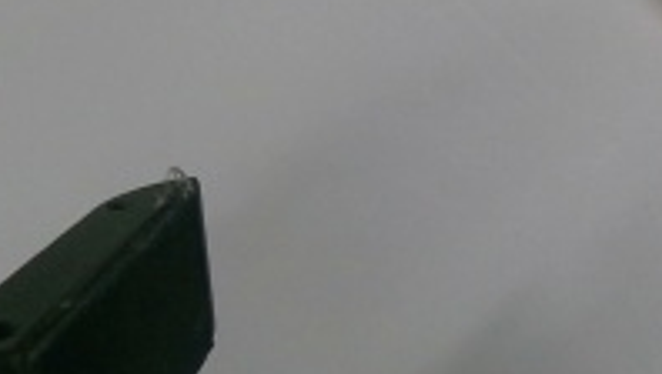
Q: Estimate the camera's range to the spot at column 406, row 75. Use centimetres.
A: 19.0 centimetres
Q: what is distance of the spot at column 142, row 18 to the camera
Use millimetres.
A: 228 millimetres
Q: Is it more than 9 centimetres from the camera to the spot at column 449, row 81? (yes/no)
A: Yes
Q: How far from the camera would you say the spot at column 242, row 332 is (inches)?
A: 6.4 inches
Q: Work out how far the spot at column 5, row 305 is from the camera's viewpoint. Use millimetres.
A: 73 millimetres
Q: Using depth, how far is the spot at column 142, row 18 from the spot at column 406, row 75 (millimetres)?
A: 87 millimetres
